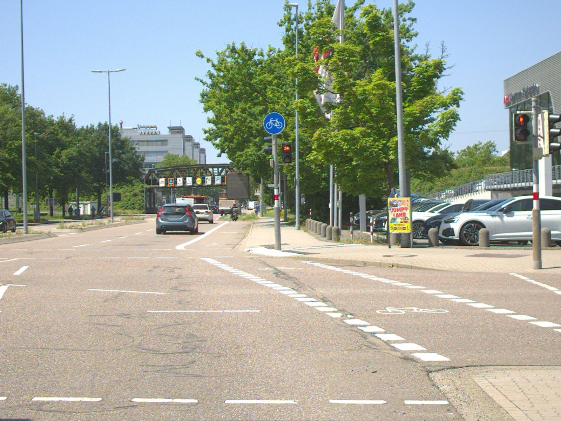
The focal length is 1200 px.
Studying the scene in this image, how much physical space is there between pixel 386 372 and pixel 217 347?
2155mm

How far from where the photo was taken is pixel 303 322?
1375cm

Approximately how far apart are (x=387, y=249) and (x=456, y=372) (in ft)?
63.5

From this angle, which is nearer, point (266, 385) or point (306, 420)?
point (306, 420)

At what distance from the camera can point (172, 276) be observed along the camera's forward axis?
71.7ft

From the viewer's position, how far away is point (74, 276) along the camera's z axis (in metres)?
21.8

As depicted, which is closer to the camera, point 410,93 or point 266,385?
point 266,385

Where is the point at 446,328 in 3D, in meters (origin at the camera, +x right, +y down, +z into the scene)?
(1.81, 1.29, 13.14)

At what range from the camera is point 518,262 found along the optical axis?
970 inches

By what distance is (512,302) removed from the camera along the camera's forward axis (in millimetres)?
15964

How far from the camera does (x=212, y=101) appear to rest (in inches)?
3117

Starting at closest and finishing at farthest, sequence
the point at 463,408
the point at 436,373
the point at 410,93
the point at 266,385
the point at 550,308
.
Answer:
the point at 463,408 < the point at 266,385 < the point at 436,373 < the point at 550,308 < the point at 410,93

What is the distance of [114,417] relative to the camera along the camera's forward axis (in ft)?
26.4

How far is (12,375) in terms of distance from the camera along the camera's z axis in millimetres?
9823

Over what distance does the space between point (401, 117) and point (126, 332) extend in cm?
2247

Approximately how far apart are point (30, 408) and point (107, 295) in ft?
30.3

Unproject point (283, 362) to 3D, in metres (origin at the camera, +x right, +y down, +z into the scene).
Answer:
(0.03, 1.32, 10.50)

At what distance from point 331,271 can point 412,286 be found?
169 inches

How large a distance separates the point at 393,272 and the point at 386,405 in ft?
47.1

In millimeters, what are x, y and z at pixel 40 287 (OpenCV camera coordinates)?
(-3810, 1220, 19069)

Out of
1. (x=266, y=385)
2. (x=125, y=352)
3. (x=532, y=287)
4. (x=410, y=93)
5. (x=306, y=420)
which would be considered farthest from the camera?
(x=410, y=93)

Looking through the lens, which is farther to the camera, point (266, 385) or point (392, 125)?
point (392, 125)

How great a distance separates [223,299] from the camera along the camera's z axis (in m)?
16.8
